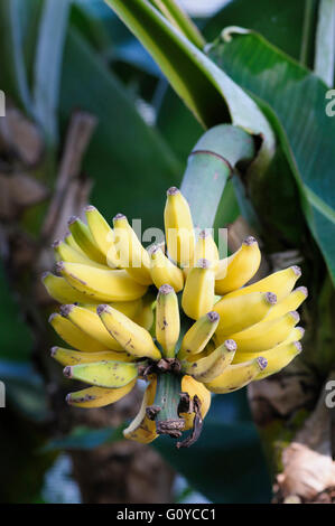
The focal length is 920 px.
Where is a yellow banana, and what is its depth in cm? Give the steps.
Position in the image: (101, 282)
Edges: (57, 270), (143, 293)
Size in pixels = √((143 - 57)² + (293 - 270)²) = 89 px
Real size ≈ 12.1 cm
Distance from the camera = focal length × real size / size in pixels = 920 × 12.1 / 89 = 125.1 cm
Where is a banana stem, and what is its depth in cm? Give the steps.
Position in the image: (214, 169)
Edges: (194, 224), (234, 127)
Size in pixels = √((234 - 194)² + (224 - 127)²) = 105 px
Real size ≈ 15.0 cm
Distance from the camera = focal length × real size / size in pixels = 920 × 15.0 / 105 = 131.4 cm
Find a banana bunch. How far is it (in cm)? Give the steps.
Position in the image: (157, 323)
Edges: (47, 290), (303, 335)
Size in pixels = √((303 - 47)² + (335 - 290)²) = 260 px
Real size ≈ 34.4 cm
Distance from the camera = focal length × real size / size in pixels = 920 × 34.4 / 260 = 121.7 cm
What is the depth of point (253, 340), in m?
1.222
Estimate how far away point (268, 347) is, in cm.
122.2
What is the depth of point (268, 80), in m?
1.633
